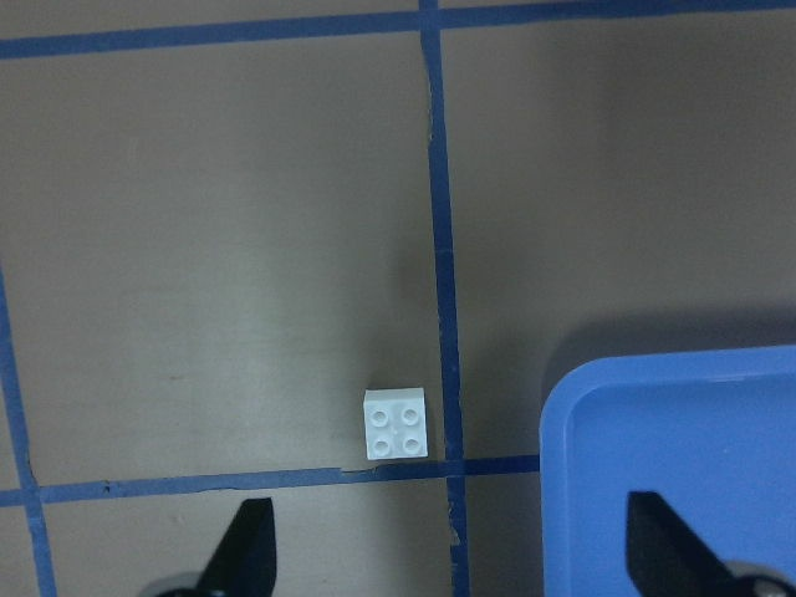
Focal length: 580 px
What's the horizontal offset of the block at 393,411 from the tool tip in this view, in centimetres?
left 1.8 cm
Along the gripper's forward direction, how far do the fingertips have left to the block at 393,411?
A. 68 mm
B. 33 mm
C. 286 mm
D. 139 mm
D.
